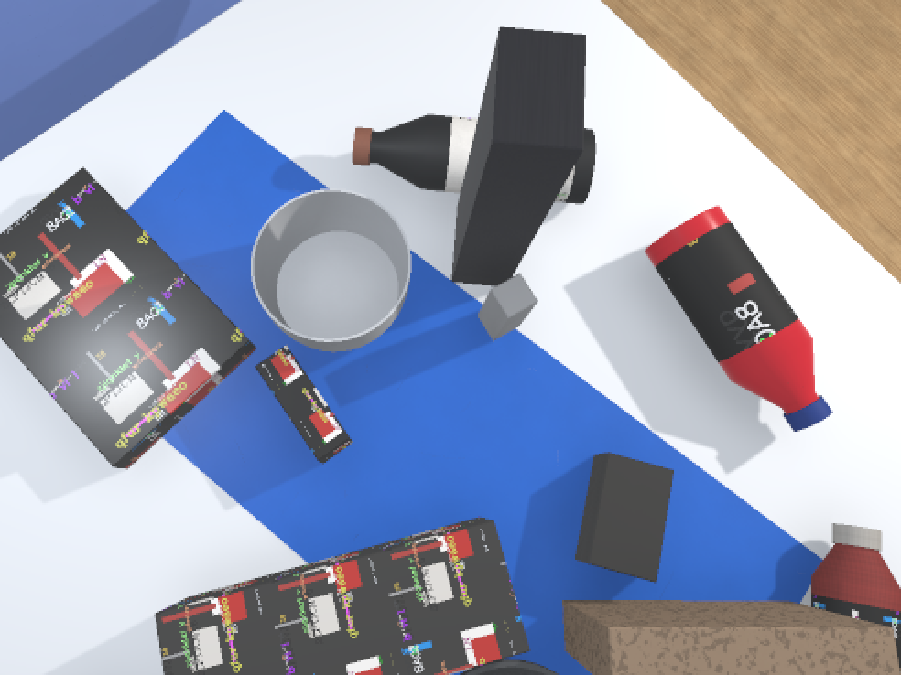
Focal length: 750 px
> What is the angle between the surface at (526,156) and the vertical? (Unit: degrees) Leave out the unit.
0
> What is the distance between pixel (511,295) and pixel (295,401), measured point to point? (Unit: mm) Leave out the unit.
170
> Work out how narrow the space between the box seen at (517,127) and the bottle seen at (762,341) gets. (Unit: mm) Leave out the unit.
103
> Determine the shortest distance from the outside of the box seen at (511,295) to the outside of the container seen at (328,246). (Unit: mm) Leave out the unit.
57
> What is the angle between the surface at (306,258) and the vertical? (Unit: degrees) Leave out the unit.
90
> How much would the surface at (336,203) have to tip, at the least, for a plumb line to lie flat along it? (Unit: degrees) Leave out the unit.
2
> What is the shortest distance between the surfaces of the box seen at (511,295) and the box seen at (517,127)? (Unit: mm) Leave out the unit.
12
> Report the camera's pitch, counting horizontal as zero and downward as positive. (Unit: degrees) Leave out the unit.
78
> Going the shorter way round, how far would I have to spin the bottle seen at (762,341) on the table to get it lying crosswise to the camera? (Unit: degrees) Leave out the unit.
61
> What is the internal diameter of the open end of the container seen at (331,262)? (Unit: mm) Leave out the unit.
110
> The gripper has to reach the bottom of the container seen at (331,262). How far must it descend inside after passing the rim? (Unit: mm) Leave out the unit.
69
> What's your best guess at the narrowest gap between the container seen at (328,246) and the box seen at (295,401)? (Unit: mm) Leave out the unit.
6
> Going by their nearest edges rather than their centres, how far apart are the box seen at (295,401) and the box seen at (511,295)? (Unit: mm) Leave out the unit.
134
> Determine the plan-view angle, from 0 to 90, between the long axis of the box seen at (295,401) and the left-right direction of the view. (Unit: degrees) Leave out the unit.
53
